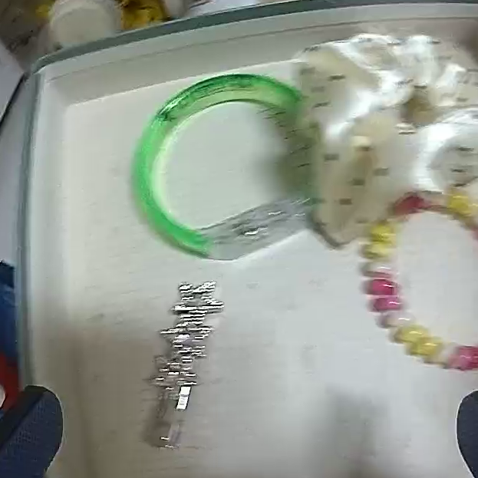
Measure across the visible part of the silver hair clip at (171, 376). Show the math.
Physical size ≈ 6.4 cm
Opposite edges: (150, 442), (203, 282)
Size in pixels = √((203 - 150)² + (442 - 282)²) = 169 px
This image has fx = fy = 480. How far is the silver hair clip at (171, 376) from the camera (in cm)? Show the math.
Depth = focal length × physical size / size in pixels = 480 × 6.4 / 169 = 18.2 cm
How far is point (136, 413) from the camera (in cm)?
16.9
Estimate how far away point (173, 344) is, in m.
0.17
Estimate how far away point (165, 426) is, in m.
0.17
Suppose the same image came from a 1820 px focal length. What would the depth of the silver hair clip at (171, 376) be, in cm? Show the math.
Depth = focal length × physical size / size in pixels = 1820 × 6.4 / 169 = 68.9 cm
